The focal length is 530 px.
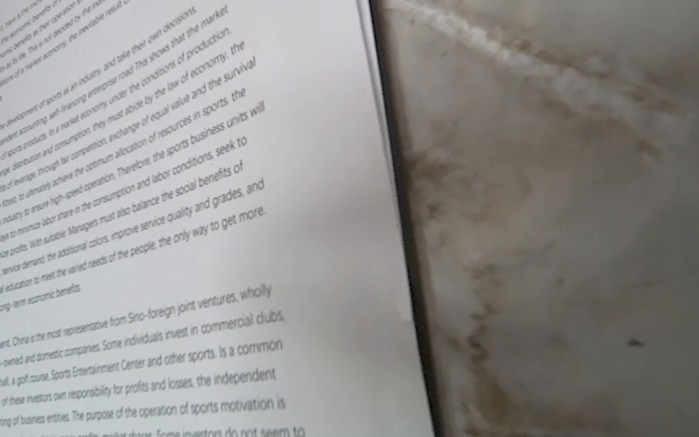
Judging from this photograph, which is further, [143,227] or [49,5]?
[49,5]

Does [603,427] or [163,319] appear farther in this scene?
[163,319]

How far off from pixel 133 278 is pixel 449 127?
4.23 inches

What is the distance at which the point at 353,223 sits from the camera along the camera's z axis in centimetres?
12.7

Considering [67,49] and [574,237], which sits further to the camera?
[67,49]

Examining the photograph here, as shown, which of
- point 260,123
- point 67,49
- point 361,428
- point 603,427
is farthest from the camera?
point 67,49

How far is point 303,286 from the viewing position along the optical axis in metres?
0.132

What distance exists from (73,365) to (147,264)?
0.154ft

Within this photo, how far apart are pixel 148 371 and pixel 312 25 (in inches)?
4.15

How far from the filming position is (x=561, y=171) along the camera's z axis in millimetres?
106

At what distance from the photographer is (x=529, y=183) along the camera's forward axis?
108 millimetres

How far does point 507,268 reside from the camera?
0.359ft

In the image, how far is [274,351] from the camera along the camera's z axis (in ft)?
0.442

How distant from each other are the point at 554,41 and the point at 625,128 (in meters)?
0.021

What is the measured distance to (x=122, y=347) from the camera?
6.42 inches

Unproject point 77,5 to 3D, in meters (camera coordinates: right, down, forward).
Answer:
(-0.107, -0.078, 0.192)

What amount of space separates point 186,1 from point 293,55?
0.049 m

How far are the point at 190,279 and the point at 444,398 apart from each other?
0.078 metres

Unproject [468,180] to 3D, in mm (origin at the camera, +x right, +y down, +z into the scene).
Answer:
(25, -8, 114)

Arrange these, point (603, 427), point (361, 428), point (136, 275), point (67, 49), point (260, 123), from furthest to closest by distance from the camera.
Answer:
point (67, 49) > point (136, 275) > point (260, 123) > point (361, 428) > point (603, 427)

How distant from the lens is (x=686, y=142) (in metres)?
0.096

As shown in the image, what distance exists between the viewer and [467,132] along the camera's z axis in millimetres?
115

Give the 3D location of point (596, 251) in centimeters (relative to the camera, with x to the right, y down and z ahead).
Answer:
(4.5, 0.5, 10.2)
